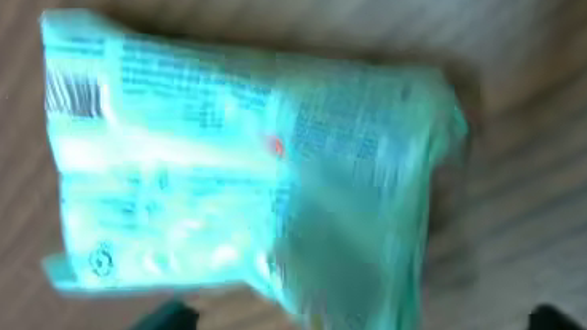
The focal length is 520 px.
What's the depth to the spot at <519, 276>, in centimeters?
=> About 13.2cm.
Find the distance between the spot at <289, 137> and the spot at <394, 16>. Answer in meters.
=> About 0.038m.
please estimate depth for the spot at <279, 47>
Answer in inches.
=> About 5.3in.
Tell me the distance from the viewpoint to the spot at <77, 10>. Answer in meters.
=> About 0.155m.
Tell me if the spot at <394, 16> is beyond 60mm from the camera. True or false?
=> True.
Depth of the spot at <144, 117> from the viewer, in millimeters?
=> About 133mm.
